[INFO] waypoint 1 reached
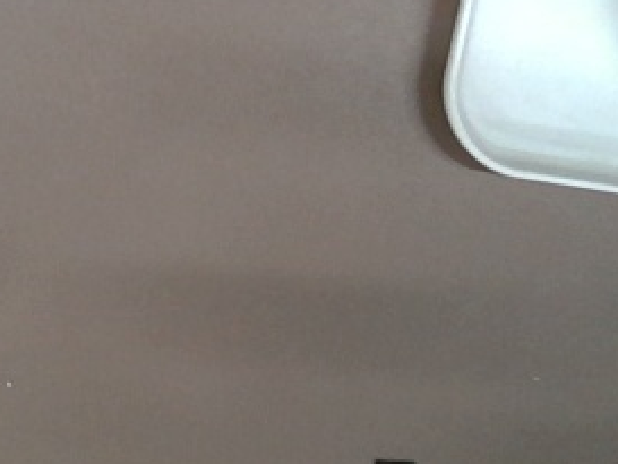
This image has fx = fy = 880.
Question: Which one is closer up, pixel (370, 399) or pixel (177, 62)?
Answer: pixel (177, 62)

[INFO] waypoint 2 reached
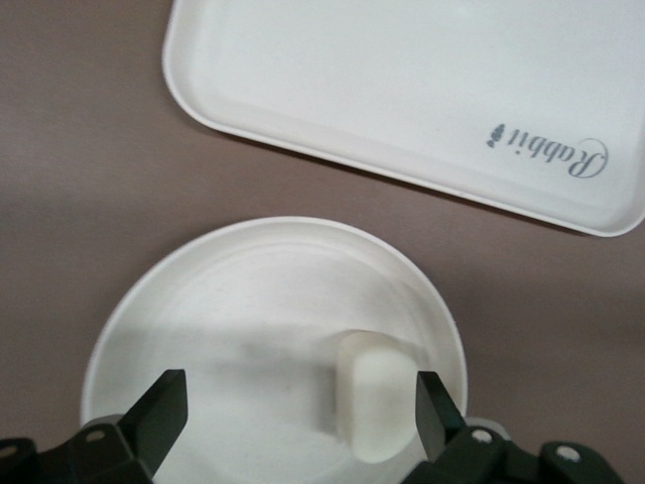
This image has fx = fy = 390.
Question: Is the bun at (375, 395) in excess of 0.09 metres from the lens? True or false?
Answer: true

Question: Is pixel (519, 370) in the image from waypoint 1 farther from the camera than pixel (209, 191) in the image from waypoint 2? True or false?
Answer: true

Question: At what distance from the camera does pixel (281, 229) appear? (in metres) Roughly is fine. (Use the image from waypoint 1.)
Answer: 0.34

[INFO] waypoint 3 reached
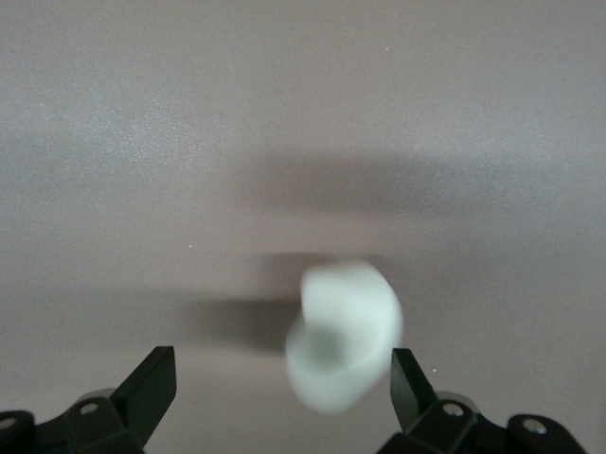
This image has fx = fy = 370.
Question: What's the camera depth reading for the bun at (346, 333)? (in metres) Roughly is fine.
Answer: 0.22

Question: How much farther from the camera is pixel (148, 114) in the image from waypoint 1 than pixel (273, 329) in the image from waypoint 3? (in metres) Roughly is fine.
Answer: 0.11

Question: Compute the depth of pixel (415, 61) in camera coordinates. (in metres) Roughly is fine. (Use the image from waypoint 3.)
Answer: 0.19

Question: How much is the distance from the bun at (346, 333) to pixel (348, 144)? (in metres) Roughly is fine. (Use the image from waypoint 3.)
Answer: 0.11

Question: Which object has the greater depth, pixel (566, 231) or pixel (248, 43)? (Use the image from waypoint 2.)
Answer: pixel (566, 231)

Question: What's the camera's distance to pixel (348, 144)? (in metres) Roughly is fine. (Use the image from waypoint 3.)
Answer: 0.20

